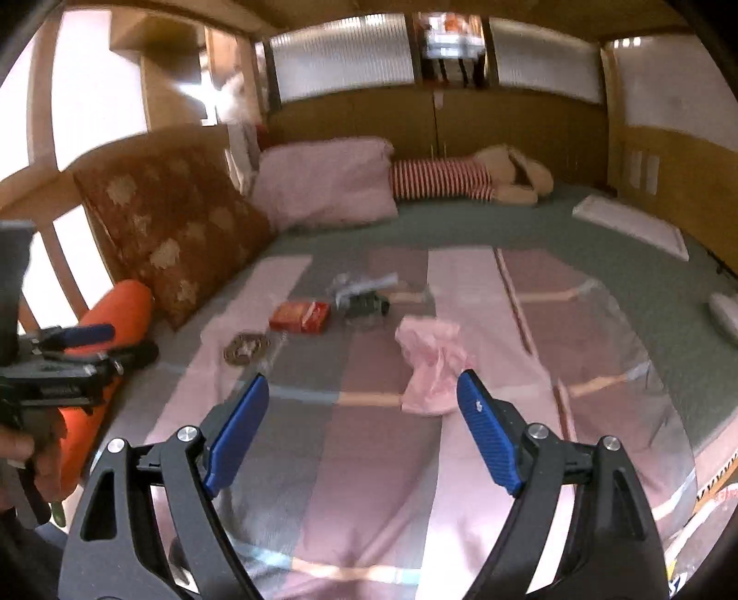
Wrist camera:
the surface at [163, 220] z-depth (m) = 0.500
the crumpled pink bag seen at [431, 365] z-depth (m) = 0.309
the dark crumpled wrapper seen at [367, 303] z-depth (m) = 0.408
the red carton seen at [300, 316] z-depth (m) = 0.441
the surface at [458, 459] z-depth (m) = 0.236
the surface at [369, 290] z-depth (m) = 0.412
proximity winner the surface at [151, 450] vs the surface at [341, 55] = surface at [151, 450]
the red carton seen at [300, 316]–the dark crumpled wrapper seen at [367, 303] distance (m) = 0.113
